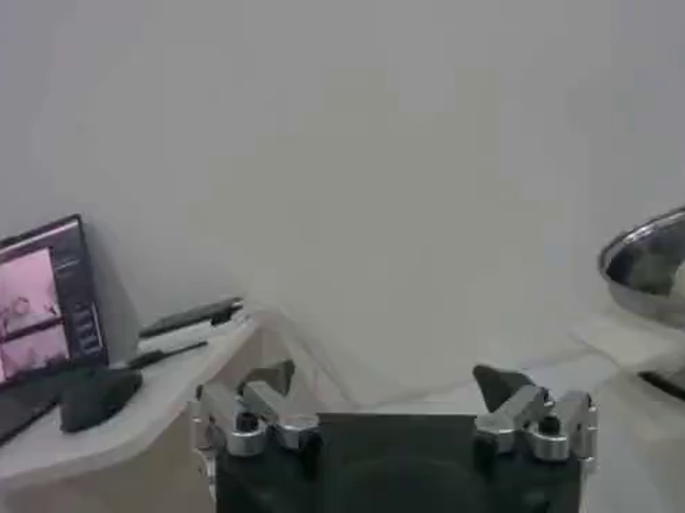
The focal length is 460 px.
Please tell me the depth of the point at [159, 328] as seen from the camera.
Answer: 75.7 cm.
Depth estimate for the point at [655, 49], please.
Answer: 56.4 cm.
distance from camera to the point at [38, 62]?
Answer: 76.3 cm.
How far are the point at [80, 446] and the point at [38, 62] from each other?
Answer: 63.5 cm.
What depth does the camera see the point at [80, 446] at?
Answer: 45.2 cm.
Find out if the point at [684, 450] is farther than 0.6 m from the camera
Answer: Nope.
